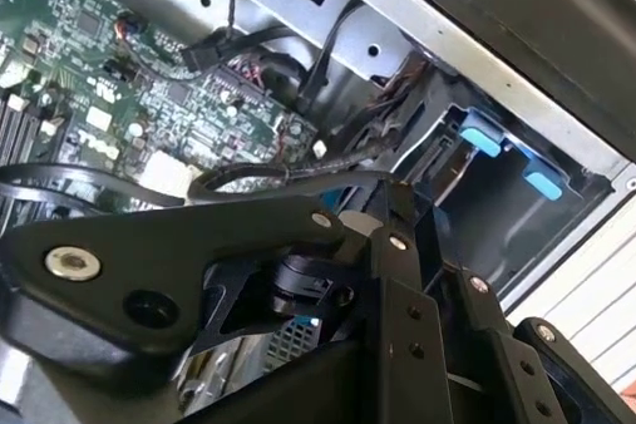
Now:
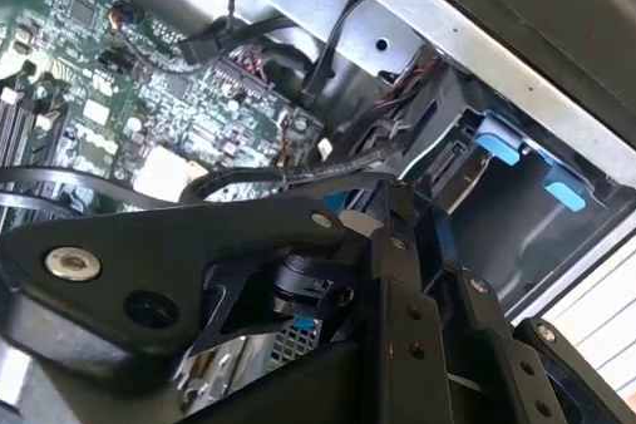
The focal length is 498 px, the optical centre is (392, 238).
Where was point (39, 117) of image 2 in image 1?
[44, 123]
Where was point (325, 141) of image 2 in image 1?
[320, 143]
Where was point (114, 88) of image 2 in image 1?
[117, 95]
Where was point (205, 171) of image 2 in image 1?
[205, 171]
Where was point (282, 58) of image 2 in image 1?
[279, 66]
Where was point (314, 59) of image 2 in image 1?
[309, 67]
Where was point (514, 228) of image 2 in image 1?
[499, 223]
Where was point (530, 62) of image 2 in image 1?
[507, 60]
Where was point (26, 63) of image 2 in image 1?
[32, 72]
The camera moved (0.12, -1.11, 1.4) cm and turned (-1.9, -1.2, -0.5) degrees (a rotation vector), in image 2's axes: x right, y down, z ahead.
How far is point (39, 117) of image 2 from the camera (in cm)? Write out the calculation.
Match in image 1: (44, 123)
Lens distortion: small
Corrected for the turn = (44, 123) rotated by (1.9, 1.2, 0.5) degrees = (58, 104)
Disparity in x = 58 - 39 = 19 px
Pixels from centre = 58 - 392 = -334 px
Depth = (focal length * move right - pixels from centre * move ahead) / disparity = (498 * 0.12 - (-334) * 1.4) / 19 = (59.76 - (-467.6)) / 19 = 527.36 / 19 = 27.8 cm
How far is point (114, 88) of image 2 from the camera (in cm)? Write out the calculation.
Match in image 1: (117, 95)
Lens distortion: small
Corrected for the turn = (117, 95) rotated by (1.9, 1.2, 0.5) degrees = (129, 76)
Disparity in x = 129 - 114 = 15 px
Pixels from centre = 129 - 392 = -263 px
Depth = (focal length * move right - pixels from centre * move ahead) / disparity = (498 * 0.12 - (-263) * 1.4) / 15 = (59.76 - (-368.2)) / 15 = 427.96 / 15 = 28.5 cm
